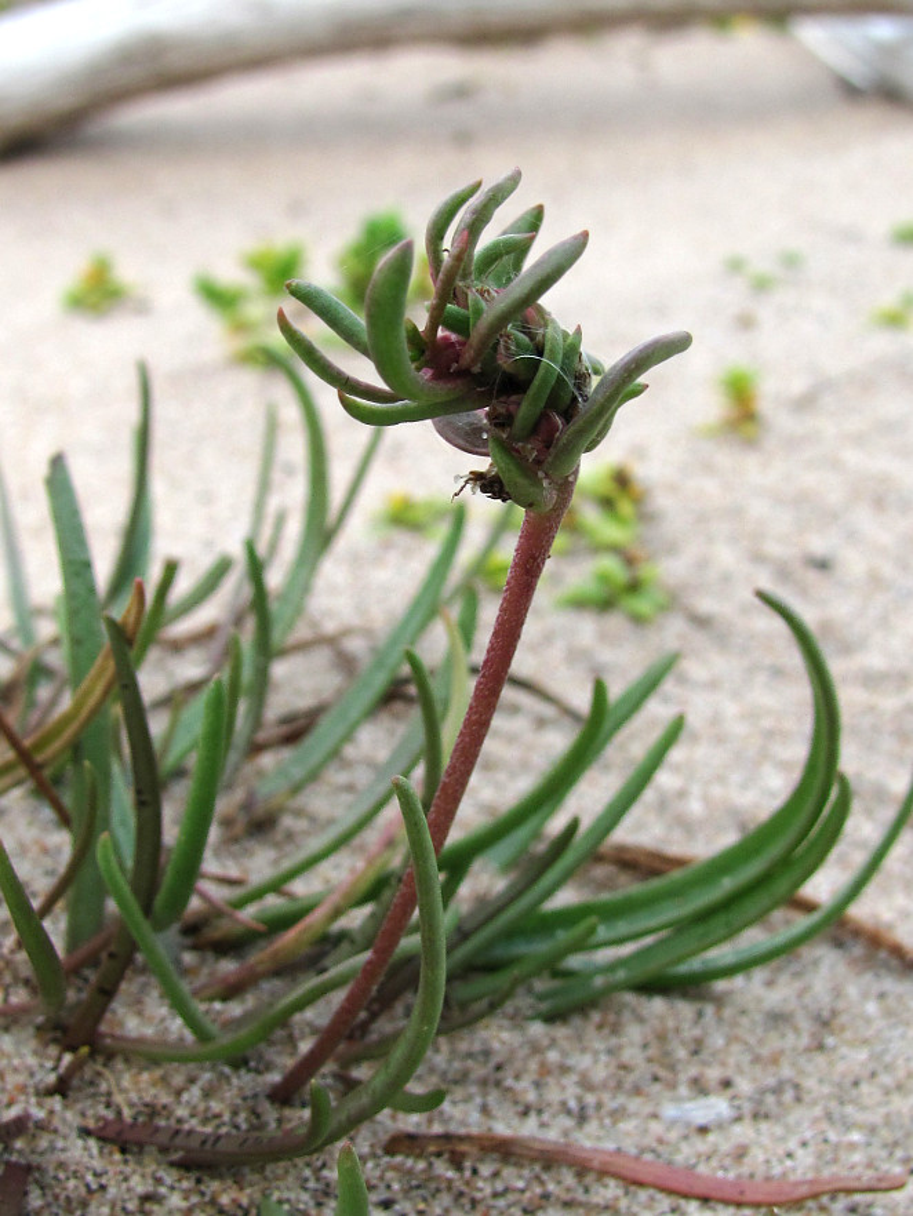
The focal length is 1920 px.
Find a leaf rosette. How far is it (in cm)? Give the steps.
Location: (480, 349)
Edges: (293, 280), (610, 426)
Span in pixels = √((610 − 293)² + (426 − 280)²) = 349 px
Physical span ≈ 2.7 cm
Depth = focal length × physical span ÷ span in pixels = 1920 × 2.7 ÷ 349 = 14.9 cm
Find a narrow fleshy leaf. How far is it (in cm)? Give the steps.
Location: (79, 666)
Edges: (58, 455), (91, 935)
Span in pixels = √((91 − 58)² + (935 − 455)²) = 481 px
Physical span ≈ 5.2 cm
Depth = focal length × physical span ÷ span in pixels = 1920 × 5.2 ÷ 481 = 20.8 cm
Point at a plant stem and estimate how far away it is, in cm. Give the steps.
Location: (451, 781)
Edges: (286, 1100), (573, 477)
Span in pixels = √((573 − 286)² + (1100 − 477)²) = 686 px
Physical span ≈ 6.0 cm
Depth = focal length × physical span ÷ span in pixels = 1920 × 6.0 ÷ 686 = 16.8 cm
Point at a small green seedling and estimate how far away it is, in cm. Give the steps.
Location: (251, 298)
Edges: (232, 356), (279, 246)
Span in pixels = √((279 − 232)² + (356 − 246)²) = 120 px
Physical span ≈ 2.5 cm
Depth = focal length × physical span ÷ span in pixels = 1920 × 2.5 ÷ 120 = 40.0 cm
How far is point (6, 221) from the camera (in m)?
0.498
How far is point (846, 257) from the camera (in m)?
0.476
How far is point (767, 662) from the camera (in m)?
0.303
